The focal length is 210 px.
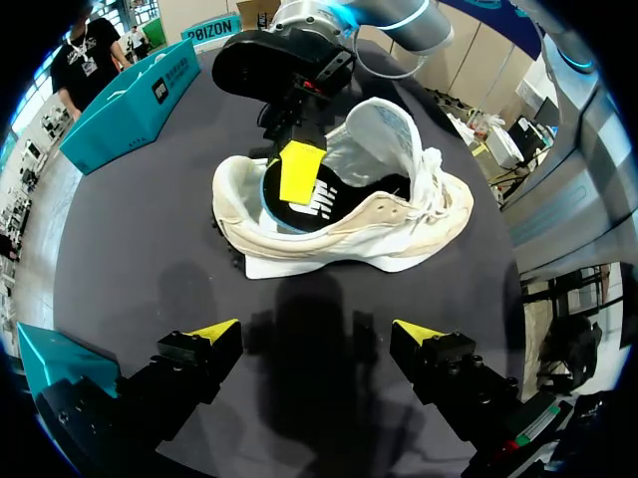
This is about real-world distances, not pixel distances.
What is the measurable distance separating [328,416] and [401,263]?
0.186 m

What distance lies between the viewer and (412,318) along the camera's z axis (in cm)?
21.0

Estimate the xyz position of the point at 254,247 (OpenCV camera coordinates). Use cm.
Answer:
(-4.8, 0.3, 15.7)

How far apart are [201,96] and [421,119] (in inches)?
19.49

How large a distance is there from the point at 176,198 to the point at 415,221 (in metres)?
0.302

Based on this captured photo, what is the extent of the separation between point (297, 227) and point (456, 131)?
0.437 m

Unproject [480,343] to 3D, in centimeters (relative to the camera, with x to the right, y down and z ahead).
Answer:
(22.2, 13.5, 19.7)

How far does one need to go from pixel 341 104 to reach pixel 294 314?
36.9 cm

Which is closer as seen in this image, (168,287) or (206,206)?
(168,287)

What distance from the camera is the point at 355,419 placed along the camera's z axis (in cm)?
16.8

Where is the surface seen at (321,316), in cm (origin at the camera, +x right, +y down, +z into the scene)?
(0.4, 7.5, 20.9)

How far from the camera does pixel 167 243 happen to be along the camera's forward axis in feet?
0.743

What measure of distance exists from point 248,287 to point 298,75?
0.210 meters

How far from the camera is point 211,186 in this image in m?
0.258

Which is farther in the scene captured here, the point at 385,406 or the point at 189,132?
the point at 189,132

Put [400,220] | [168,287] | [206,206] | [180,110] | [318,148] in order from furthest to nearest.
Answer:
[180,110]
[206,206]
[168,287]
[400,220]
[318,148]

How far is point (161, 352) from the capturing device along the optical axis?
0.060 m

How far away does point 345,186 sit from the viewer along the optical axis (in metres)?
0.193

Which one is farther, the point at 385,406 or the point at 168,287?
the point at 168,287

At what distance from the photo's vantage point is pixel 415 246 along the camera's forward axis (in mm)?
190

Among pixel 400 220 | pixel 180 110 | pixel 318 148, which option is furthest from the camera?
pixel 180 110

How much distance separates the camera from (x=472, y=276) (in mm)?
230

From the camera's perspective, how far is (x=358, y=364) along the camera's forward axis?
19.2 centimetres
